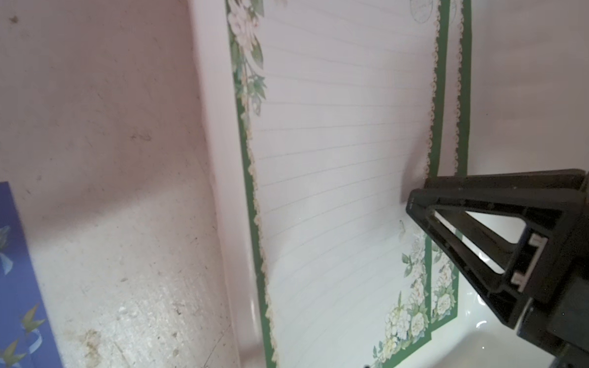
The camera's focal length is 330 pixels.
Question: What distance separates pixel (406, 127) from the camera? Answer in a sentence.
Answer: The camera is 20.1 cm from pixel (406, 127).

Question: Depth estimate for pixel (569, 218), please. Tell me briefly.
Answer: 14.4 cm, roughly.

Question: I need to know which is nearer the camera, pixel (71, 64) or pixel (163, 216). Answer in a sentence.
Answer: Pixel (71, 64) is in front.

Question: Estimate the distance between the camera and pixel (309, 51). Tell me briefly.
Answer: Approximately 16.1 cm.

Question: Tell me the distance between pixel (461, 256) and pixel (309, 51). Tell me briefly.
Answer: About 13.1 cm, straight-line.

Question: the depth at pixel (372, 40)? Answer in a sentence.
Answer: I'd say 18.0 cm.

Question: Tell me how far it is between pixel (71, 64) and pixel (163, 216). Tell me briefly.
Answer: approx 6.5 cm

